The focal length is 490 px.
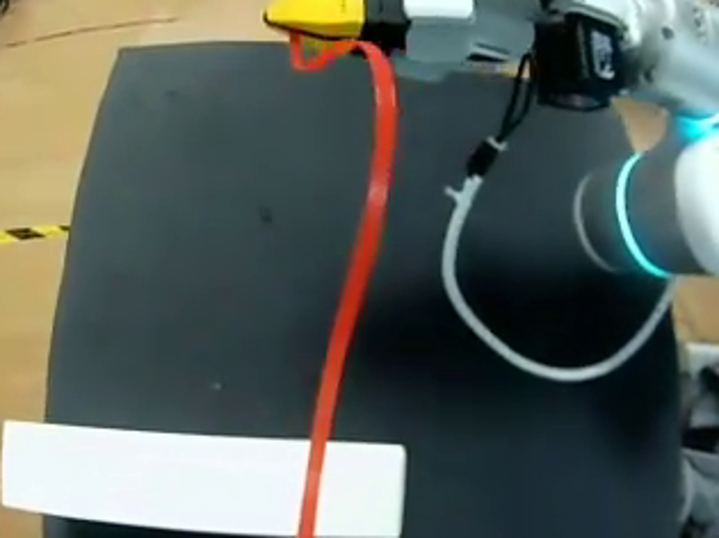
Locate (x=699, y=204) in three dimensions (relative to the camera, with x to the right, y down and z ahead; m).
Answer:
(0.235, -0.061, 0.276)

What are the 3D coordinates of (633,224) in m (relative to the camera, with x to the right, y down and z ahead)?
(0.221, -0.048, 0.349)

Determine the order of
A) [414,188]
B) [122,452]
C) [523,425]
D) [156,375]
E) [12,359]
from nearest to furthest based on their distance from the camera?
[122,452] < [156,375] < [523,425] < [414,188] < [12,359]

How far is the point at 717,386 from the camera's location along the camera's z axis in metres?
0.975

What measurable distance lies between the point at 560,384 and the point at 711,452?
97.7 cm

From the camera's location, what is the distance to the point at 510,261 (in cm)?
49.3

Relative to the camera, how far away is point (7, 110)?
133.0 centimetres

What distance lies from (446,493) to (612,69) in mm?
361

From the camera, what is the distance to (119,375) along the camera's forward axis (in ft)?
1.245

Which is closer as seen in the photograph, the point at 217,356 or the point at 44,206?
the point at 217,356

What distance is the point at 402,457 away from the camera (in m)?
0.295

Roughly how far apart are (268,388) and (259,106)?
30.8 centimetres

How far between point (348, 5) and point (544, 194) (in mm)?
394

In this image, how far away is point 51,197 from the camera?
1231 millimetres

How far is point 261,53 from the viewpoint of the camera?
1.777ft

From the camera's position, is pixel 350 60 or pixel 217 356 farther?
pixel 350 60

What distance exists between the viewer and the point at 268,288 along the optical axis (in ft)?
1.421

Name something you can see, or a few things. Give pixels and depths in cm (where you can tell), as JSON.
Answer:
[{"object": "white block", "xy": [131, 475], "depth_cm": 25.8}, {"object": "red tape", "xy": [341, 327]}, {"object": "worktop", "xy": [174, 210], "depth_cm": 44.6}]
